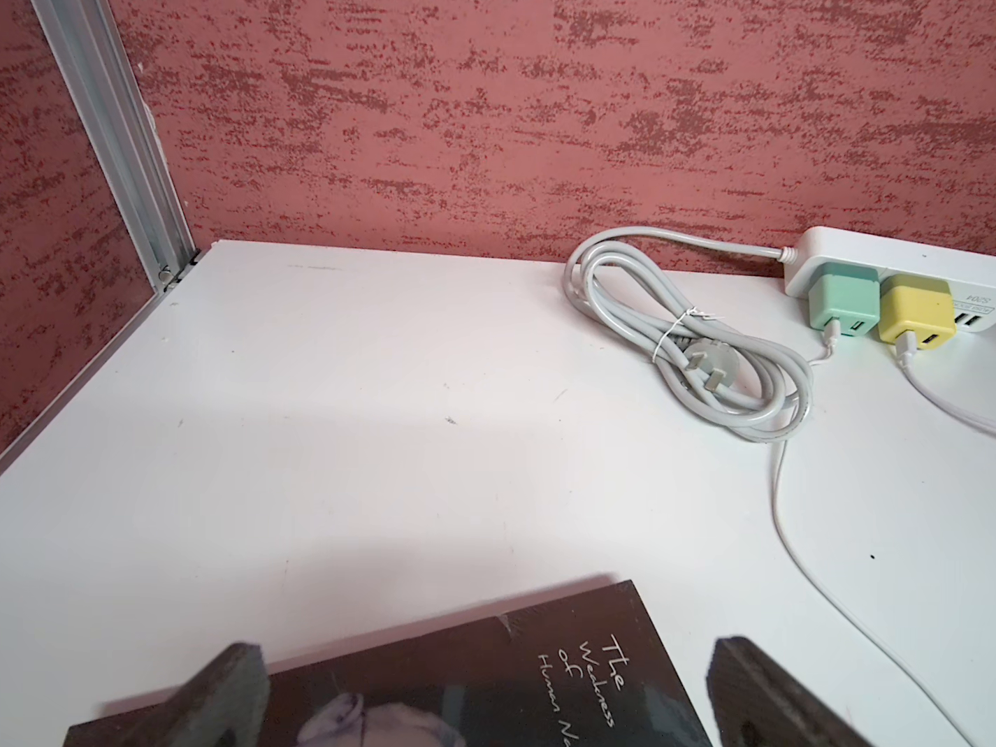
The gripper tips — how far from the dark book? Round it. 9 centimetres
